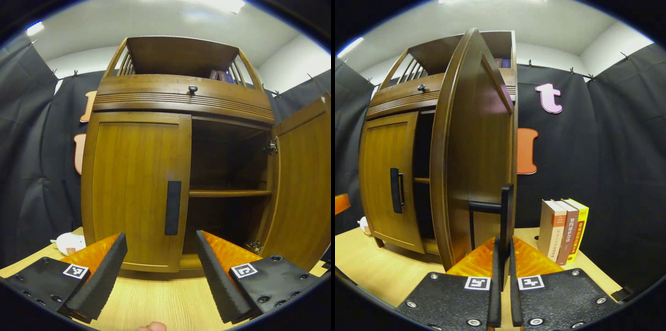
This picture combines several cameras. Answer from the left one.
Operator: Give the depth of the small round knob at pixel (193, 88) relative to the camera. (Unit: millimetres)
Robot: 350 millimetres
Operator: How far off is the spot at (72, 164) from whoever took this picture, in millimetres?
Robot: 852 millimetres
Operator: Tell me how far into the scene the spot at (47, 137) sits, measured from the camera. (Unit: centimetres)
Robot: 77.4 centimetres
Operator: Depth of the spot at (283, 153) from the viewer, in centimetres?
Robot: 31.5 centimetres
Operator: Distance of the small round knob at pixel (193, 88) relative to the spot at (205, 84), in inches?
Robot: 2.4 inches
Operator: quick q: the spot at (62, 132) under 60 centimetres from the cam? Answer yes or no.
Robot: no
